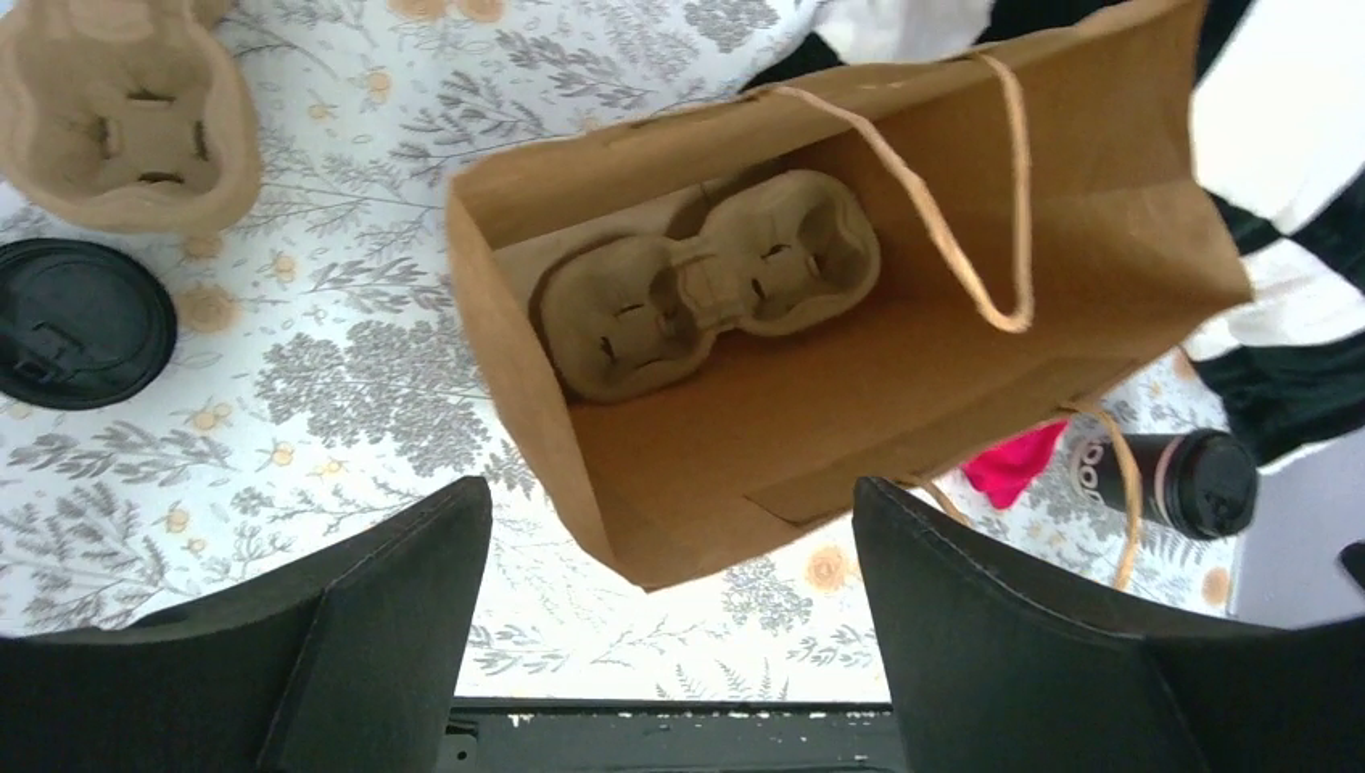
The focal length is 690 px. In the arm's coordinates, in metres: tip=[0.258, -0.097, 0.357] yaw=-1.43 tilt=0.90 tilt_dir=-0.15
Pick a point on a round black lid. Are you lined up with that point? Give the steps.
Round black lid: at (87, 310)
Going straight down, the gripper lands at: (508, 408)
Error right in the image ~ -0.230 m
Error up in the image ~ 0.058 m
Image right, in the arm's axes = (cos(yaw), sin(yaw)) = (cos(-1.43), sin(-1.43)) = (0.140, -0.990)
Image up, in the arm's axes = (-sin(yaw), cos(yaw)) = (0.990, 0.140)
Move = error right * image right + error up * image up = -0.230 * (0.140, -0.990) + 0.058 * (0.990, 0.140) = (0.025, 0.236) m
Target = tip + move = (0.258, -0.097) + (0.025, 0.236) = (0.283, 0.139) m
Distance to move = sqrt(0.025**2 + 0.236**2) = 0.237 m
Lined up (within 0.02 m)? 0.237 >= 0.02, so no
